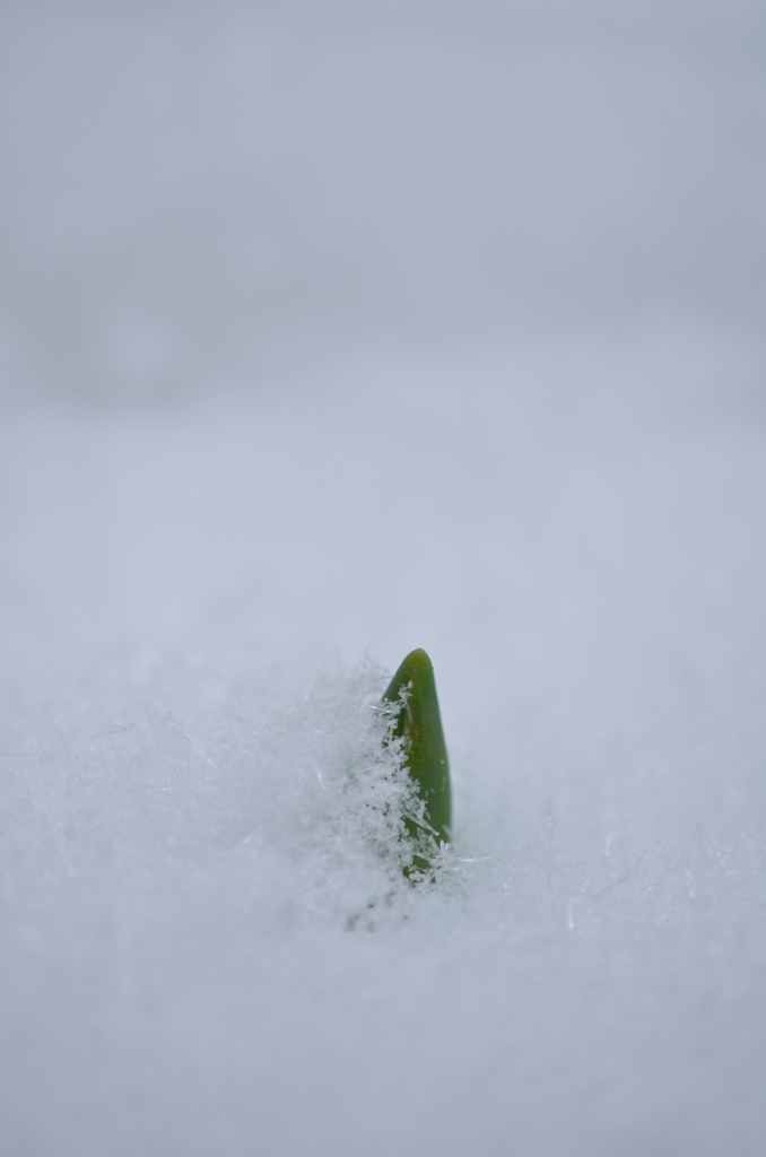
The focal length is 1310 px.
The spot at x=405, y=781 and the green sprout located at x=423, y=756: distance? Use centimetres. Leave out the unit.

0.4

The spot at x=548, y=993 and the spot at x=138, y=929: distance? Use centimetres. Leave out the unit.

4.8

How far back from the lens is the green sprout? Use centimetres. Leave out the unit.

17.0

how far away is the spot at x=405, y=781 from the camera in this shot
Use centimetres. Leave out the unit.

16.9

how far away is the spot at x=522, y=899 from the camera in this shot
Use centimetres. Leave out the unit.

16.7

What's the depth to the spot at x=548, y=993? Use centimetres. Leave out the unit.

15.3

